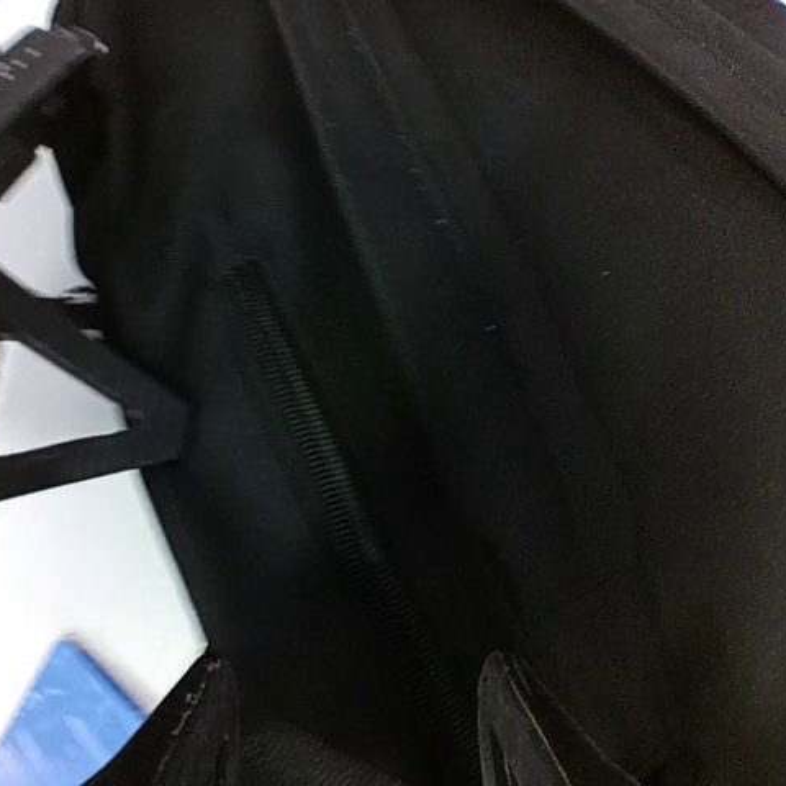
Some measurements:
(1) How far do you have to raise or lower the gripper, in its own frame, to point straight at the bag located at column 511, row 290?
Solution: 51 millimetres up.
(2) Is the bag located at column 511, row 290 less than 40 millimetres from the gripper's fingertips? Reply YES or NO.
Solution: NO.
